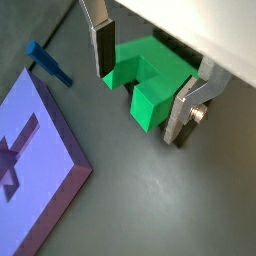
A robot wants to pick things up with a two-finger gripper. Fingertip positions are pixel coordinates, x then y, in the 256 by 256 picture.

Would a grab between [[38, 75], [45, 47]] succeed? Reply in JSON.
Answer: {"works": true}

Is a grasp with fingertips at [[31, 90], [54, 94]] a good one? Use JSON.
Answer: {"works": false, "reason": "misses"}

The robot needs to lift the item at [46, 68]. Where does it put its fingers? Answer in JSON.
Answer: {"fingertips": [[37, 73], [51, 48]]}

